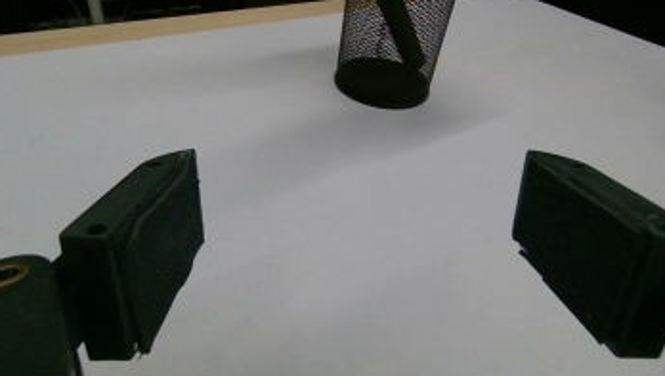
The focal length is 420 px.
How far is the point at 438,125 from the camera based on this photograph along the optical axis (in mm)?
326

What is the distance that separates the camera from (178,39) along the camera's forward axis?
15.24 inches

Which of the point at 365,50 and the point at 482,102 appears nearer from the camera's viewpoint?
the point at 365,50

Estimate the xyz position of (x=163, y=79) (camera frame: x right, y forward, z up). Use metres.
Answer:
(-0.135, 0.328, 0.087)

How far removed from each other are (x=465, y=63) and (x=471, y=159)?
0.170 m

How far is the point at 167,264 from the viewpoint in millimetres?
84

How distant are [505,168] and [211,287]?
213 mm

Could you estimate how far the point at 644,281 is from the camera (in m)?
0.069

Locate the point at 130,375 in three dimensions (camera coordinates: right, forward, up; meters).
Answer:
(-0.077, 0.161, -0.072)

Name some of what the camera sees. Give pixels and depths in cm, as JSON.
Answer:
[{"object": "cup", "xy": [396, 25], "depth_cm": 29.0}]

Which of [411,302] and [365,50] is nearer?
[411,302]

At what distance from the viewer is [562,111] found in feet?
1.208

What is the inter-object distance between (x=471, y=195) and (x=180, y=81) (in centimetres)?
23.7

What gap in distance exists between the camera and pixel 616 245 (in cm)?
7.3

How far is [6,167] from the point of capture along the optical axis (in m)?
0.234

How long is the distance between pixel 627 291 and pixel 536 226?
0.025 m

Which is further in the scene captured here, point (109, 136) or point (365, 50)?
point (365, 50)

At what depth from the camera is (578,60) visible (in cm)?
47.0
